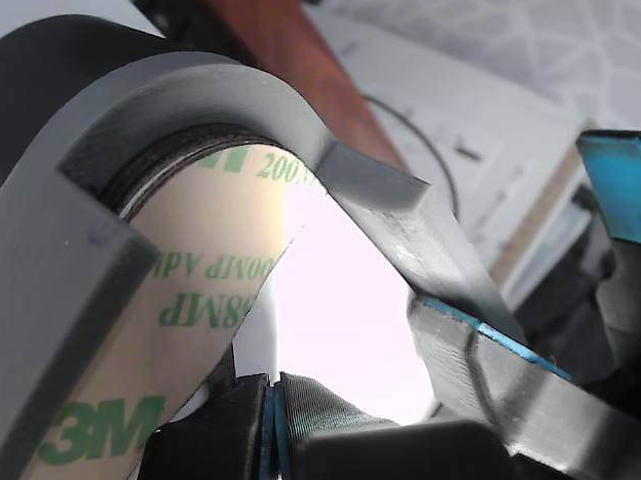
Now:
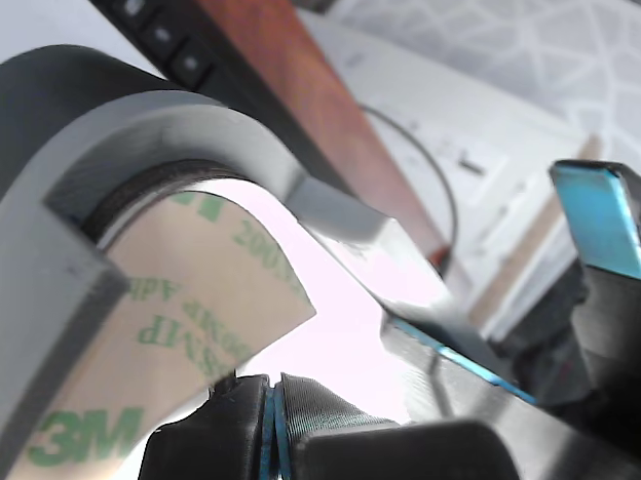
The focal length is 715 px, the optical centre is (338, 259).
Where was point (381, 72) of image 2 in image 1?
[376, 60]
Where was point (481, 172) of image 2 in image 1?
[478, 158]
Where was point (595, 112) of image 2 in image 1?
[590, 97]
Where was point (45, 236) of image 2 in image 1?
[61, 204]
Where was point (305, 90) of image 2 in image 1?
[305, 75]
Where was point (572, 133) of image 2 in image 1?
[569, 117]
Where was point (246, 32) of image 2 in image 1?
[244, 17]
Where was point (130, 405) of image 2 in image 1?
[149, 394]
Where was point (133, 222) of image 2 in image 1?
[156, 189]
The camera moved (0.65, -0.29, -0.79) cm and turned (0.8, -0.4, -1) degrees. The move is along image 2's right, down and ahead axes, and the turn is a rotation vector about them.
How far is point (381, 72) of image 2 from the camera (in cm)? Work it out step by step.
In image 1: (376, 60)
Lens distortion: too large to triangulate
Depth by eye: about 188.3 cm
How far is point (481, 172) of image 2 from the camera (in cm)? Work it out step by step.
In image 1: (478, 158)
Lens distortion: small
Corrected for the turn = (478, 158) rotated by (-0.8, 0.4, 1) degrees = (485, 171)
Parallax in x = 485 - 481 = 4 px, too small to triangulate
Depth by eye: about 168.8 cm
